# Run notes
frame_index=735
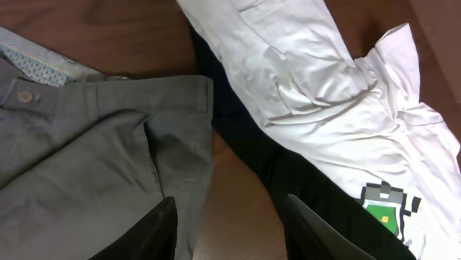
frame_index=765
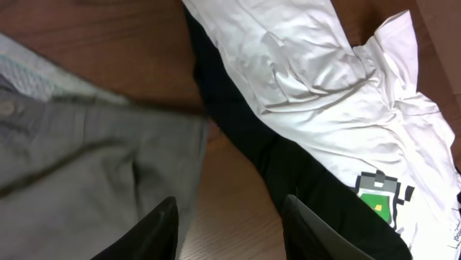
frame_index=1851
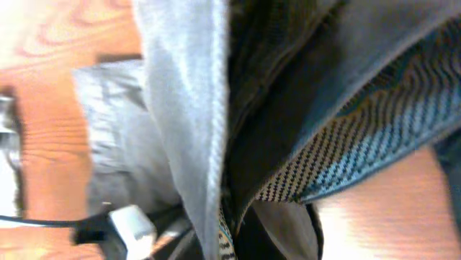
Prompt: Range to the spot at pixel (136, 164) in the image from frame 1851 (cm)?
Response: approx. 37.1 cm

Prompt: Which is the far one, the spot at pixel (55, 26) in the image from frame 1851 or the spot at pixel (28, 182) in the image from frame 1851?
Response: the spot at pixel (28, 182) in the image from frame 1851

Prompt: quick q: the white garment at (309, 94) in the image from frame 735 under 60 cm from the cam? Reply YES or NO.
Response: YES

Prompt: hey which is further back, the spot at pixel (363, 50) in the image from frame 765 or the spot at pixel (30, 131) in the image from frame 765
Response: the spot at pixel (363, 50) in the image from frame 765

